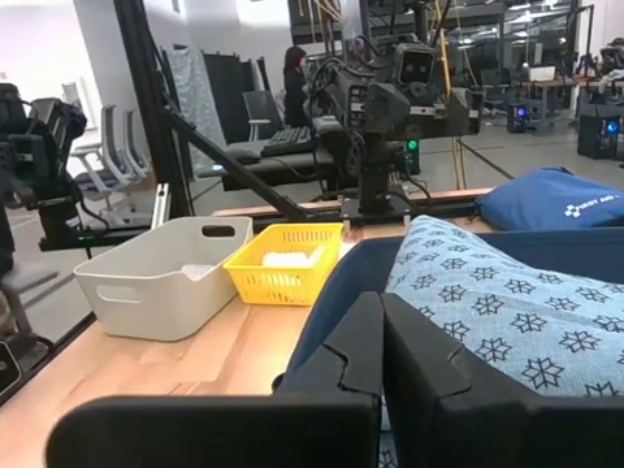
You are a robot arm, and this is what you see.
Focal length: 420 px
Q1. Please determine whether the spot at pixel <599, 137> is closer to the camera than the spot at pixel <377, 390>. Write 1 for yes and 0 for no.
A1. 0

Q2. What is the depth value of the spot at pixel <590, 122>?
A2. 383.1 cm

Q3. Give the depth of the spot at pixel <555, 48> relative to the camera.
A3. 450.7 cm

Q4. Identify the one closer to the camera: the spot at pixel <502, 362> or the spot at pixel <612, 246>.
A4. the spot at pixel <502, 362>

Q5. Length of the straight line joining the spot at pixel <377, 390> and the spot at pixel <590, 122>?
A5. 475.8 cm

